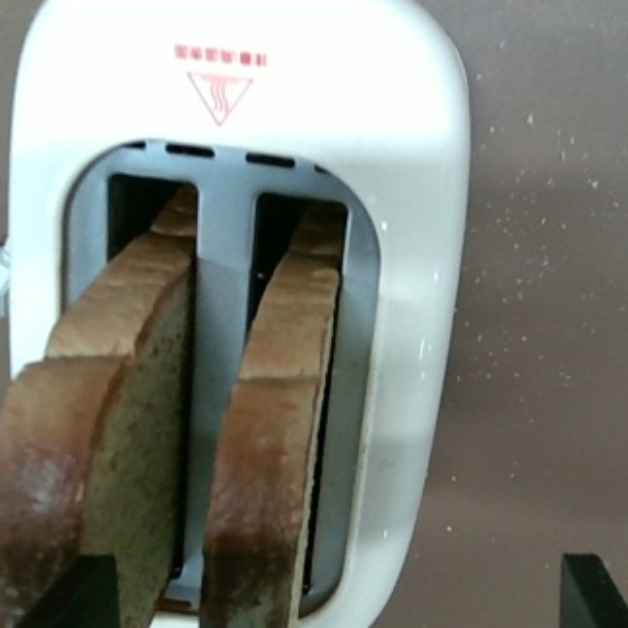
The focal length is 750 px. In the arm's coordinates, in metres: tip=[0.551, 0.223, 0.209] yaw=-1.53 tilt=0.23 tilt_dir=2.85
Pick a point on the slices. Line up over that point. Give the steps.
Slices: pixel (138, 442)
Going straight down, the gripper lands at: (367, 442)
Offset right in the picture: about -0.053 m
Offset up in the picture: about 0.017 m
Picture right, in the arm's axes = (cos(yaw), sin(yaw)) = (cos(-1.53), sin(-1.53)) = (0.041, -0.999)
Picture up, in the arm's axes = (-sin(yaw), cos(yaw)) = (0.999, 0.041)
Move = offset right * picture right + offset up * picture up = -0.053 * (0.041, -0.999) + 0.017 * (0.999, 0.041) = (0.015, 0.054) m
Target = tip + move = (0.551, 0.223) + (0.015, 0.054) = (0.566, 0.277) m
Length of the move = sqrt(0.015^2 + 0.054^2) = 0.056 m
Already lined up (within 0.02 m)? 0.056 >= 0.02, so no
